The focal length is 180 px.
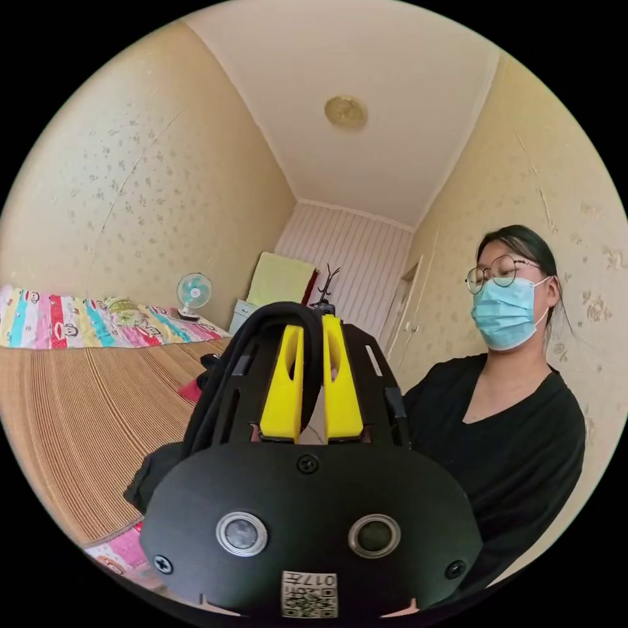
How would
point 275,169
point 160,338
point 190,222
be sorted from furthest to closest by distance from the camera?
1. point 275,169
2. point 190,222
3. point 160,338

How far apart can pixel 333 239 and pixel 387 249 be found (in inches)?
42.68

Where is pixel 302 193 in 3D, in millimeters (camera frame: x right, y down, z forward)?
(-319, -2672, 3336)

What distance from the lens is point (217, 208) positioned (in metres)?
1.934

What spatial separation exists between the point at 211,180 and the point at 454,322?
287.9cm

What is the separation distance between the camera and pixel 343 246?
337.8cm

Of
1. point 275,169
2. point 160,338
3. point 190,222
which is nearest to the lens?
point 160,338

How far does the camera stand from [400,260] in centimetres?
324.5

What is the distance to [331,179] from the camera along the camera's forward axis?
2.701 metres

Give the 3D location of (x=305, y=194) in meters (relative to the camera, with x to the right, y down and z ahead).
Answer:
(-0.250, -2.656, 3.342)

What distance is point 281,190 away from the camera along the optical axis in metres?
2.953

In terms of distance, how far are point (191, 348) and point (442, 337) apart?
192.8 cm

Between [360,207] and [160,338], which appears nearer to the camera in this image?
[160,338]

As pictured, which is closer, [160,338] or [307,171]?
[160,338]

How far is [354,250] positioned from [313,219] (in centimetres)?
109.0

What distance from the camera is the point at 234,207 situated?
2.190 metres

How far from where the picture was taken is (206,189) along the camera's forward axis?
1.642 m

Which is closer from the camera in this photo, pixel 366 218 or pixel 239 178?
pixel 239 178

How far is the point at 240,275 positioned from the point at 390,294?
2.706 meters

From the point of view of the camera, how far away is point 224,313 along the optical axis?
2.839m

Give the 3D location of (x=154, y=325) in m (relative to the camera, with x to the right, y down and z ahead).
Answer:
(-1.474, 0.040, 1.267)

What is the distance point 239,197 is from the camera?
2174 millimetres

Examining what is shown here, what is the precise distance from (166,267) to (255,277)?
5.566 feet
